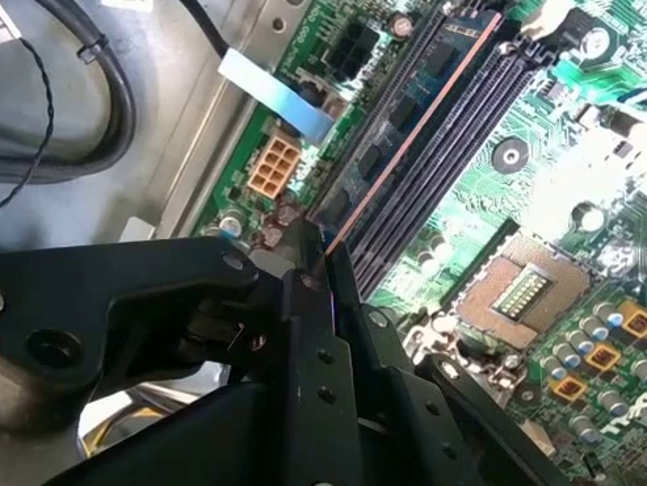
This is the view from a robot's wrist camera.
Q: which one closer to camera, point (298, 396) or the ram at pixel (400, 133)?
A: point (298, 396)
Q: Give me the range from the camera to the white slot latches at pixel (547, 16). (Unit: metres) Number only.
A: 0.141
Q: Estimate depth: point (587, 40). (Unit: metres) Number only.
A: 0.161
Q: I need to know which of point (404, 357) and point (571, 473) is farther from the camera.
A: point (571, 473)
